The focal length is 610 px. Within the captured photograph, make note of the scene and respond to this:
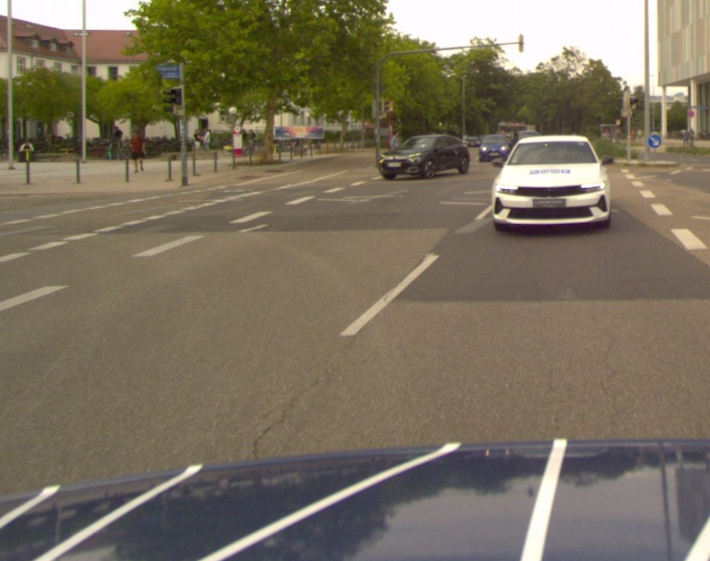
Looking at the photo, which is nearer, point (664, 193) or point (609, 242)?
point (609, 242)

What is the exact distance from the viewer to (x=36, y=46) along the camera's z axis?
8743cm

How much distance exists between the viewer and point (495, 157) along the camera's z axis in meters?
32.0

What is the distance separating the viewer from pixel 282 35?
2618cm

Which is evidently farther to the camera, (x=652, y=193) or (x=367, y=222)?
(x=652, y=193)

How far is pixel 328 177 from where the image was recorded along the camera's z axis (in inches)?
999

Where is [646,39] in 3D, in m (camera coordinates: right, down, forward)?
(11.64, -9.58, 21.95)

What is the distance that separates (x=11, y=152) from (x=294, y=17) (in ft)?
81.2

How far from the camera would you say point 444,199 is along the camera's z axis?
15.0 metres

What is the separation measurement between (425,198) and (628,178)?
7.81m

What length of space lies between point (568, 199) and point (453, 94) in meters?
61.7

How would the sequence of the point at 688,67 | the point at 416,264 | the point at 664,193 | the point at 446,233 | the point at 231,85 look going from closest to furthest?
the point at 416,264 → the point at 446,233 → the point at 664,193 → the point at 231,85 → the point at 688,67

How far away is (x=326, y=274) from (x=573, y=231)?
3.97 metres

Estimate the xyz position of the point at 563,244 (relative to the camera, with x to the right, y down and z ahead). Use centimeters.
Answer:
(297, -40, 860)

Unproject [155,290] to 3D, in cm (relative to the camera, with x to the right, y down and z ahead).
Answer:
(-206, 3, 814)

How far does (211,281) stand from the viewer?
27.4 ft

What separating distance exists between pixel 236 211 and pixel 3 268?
5.09m

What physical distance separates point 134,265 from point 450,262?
4.23 metres

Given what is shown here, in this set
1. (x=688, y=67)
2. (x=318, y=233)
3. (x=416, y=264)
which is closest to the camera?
(x=416, y=264)

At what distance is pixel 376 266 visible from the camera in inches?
321

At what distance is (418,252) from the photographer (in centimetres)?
897

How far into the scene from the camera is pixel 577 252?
26.4ft

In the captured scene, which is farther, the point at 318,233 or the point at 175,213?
the point at 175,213
